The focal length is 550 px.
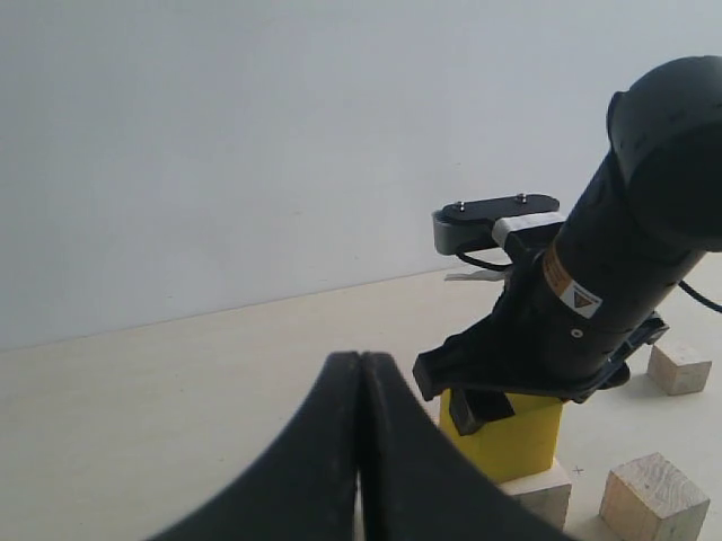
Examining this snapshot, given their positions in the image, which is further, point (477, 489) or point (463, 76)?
point (463, 76)

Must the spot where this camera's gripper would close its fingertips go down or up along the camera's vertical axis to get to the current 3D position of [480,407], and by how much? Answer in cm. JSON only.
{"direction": "down", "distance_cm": 7.6}

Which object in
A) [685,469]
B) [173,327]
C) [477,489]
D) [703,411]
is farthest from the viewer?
[173,327]

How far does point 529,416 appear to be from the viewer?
37.3 cm

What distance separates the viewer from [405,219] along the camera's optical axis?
2.567ft

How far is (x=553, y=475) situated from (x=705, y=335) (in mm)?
389

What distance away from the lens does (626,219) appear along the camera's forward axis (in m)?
0.25

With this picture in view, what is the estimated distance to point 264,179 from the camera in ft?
2.28

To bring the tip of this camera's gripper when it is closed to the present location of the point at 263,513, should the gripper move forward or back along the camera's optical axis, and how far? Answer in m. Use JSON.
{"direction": "back", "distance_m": 0.057}

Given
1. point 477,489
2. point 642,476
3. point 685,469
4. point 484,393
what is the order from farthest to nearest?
point 685,469, point 642,476, point 484,393, point 477,489

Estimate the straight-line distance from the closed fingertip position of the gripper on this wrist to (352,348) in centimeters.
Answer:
54.9

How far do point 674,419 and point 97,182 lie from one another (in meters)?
0.65

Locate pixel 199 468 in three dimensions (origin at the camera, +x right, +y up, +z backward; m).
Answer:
(-0.143, -0.200, -0.503)

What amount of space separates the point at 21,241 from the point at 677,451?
70.5 centimetres

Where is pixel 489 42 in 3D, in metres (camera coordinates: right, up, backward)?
(0.167, 0.261, -0.717)

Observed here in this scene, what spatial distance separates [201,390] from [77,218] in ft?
0.81

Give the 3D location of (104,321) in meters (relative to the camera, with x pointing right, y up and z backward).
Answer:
(-0.319, -0.096, -0.701)

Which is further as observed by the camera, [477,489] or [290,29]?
[290,29]

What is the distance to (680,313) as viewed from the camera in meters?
0.71

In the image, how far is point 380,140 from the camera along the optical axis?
72.3 centimetres

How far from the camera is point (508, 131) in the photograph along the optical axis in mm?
779

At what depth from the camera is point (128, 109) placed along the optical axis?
613 millimetres

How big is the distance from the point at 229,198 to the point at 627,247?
0.52 metres

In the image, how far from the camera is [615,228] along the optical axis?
10.24 inches

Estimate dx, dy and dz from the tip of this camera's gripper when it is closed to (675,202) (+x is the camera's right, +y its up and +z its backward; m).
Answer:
(0.127, 0.049, -0.108)

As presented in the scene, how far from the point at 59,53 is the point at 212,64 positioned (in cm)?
15.1
